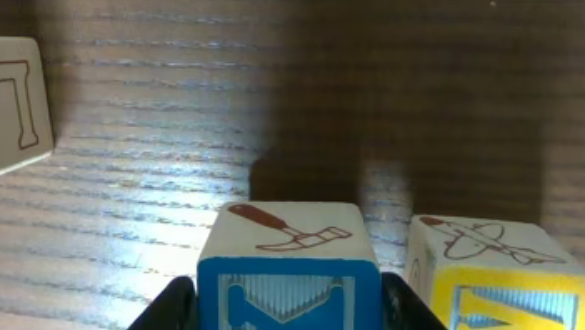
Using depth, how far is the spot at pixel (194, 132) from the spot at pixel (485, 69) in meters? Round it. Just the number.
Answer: 0.07
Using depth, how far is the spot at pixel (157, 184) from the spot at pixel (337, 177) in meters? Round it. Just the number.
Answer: 0.04
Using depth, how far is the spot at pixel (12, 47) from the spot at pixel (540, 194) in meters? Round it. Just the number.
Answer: 0.12
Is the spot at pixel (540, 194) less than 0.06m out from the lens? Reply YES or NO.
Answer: NO
